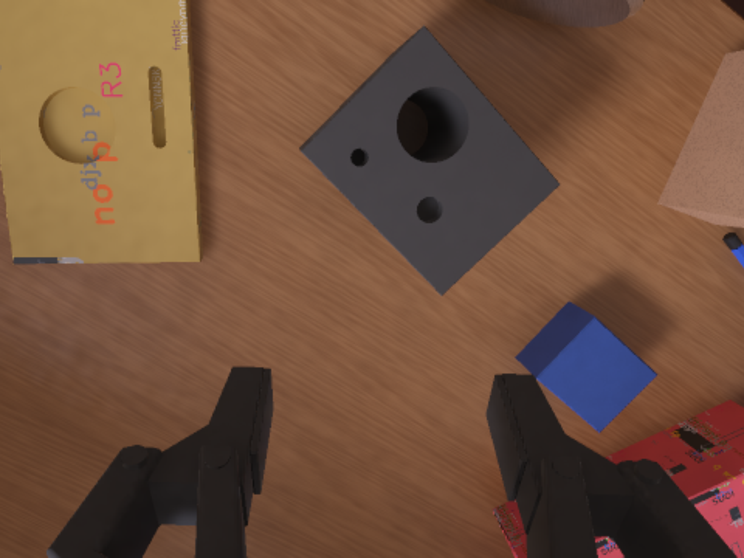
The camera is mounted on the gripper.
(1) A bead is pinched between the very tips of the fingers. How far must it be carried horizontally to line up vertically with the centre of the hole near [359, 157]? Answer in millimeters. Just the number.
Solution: 49
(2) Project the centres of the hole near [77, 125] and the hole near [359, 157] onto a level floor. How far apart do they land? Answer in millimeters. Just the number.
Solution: 138
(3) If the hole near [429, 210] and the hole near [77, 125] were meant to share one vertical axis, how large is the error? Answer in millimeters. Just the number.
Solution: 172
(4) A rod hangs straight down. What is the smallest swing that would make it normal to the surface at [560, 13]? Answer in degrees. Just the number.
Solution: 90
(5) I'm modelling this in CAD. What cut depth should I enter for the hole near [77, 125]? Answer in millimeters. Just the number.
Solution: 6
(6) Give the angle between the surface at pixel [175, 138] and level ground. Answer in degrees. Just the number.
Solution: 0
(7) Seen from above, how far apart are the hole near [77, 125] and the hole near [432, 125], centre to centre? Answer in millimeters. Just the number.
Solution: 168
